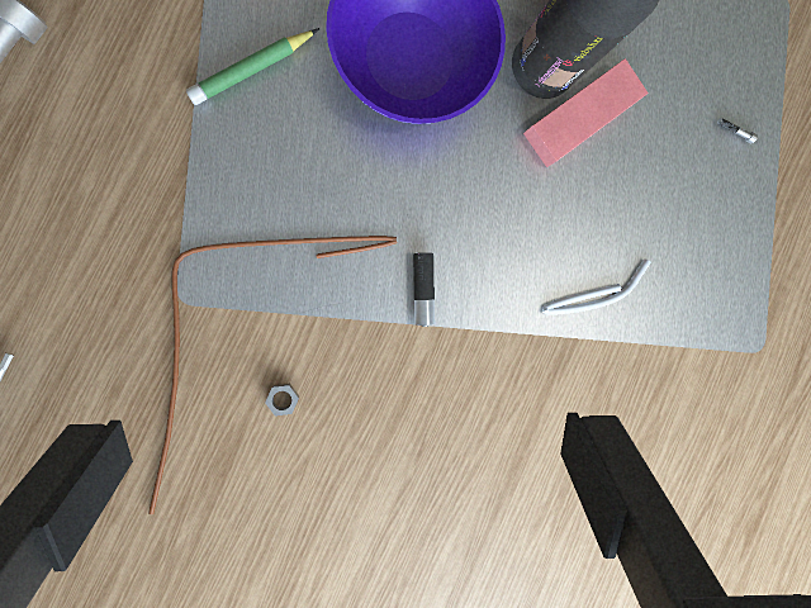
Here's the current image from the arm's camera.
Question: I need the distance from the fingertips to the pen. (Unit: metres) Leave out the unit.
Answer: 0.312

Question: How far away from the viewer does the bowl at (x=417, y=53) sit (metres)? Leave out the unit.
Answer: 0.373

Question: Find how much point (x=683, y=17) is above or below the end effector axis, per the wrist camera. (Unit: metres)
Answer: 0.096 up

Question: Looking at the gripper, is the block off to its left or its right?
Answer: right

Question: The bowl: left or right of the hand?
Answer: right

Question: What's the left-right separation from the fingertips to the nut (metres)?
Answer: 0.069 to the left

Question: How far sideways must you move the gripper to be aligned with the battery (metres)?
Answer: 0.032 to the right

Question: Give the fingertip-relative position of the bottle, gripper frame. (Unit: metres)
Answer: 0.119 to the right; 0.079 up; 0.257 forward

